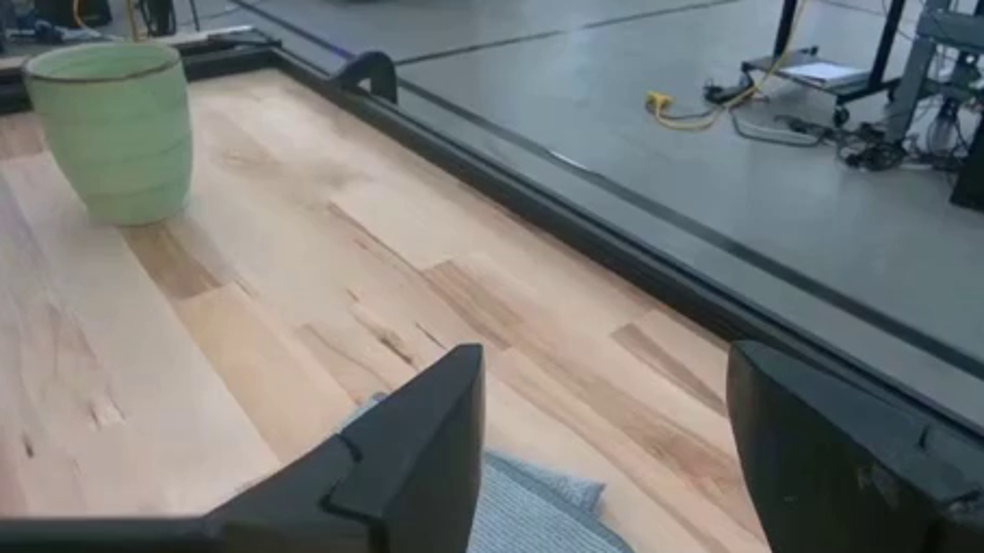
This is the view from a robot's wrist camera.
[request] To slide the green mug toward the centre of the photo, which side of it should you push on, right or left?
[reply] left
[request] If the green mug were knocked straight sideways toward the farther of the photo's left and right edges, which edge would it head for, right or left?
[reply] right
